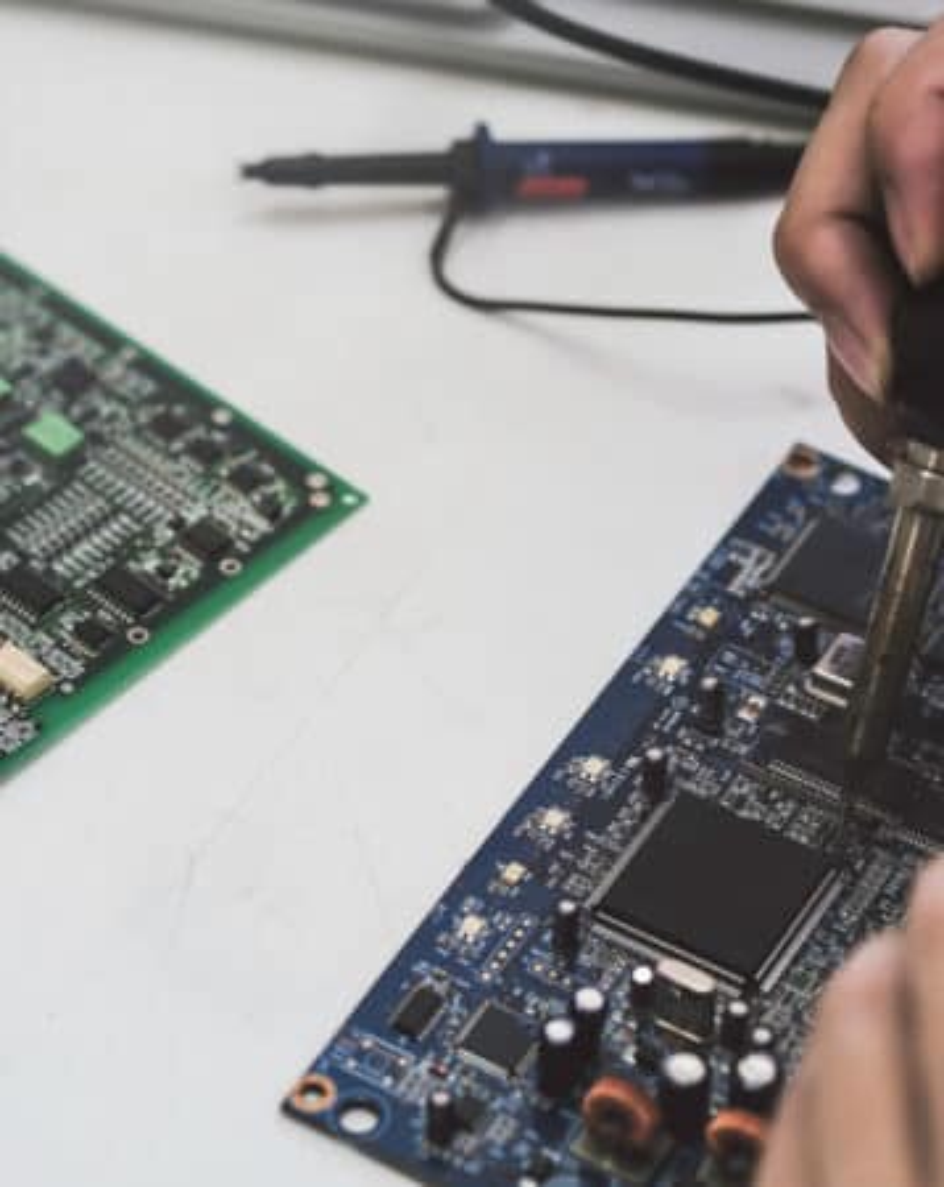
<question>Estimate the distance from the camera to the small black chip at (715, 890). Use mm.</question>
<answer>465</answer>
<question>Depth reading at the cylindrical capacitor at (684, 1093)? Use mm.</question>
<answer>434</answer>
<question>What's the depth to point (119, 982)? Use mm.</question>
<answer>461</answer>
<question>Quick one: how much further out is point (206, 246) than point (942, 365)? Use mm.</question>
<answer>161</answer>
